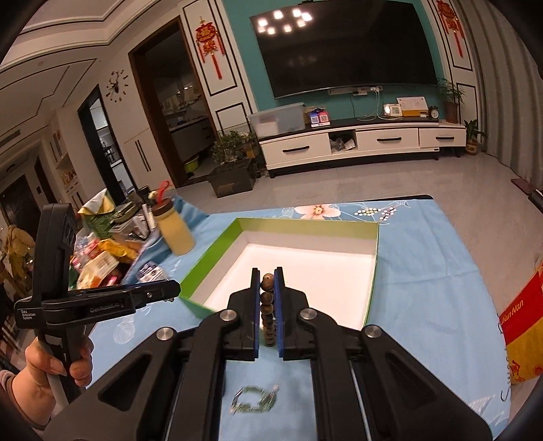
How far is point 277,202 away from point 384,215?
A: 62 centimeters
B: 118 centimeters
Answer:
B
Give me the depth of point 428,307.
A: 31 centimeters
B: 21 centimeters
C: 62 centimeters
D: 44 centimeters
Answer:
B
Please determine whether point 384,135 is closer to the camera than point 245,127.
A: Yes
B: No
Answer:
A
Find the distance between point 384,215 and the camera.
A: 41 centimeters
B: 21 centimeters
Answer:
A
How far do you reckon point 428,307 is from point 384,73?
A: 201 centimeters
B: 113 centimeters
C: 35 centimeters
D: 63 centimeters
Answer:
A
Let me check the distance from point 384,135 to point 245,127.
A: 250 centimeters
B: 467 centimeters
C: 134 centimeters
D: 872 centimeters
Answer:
C
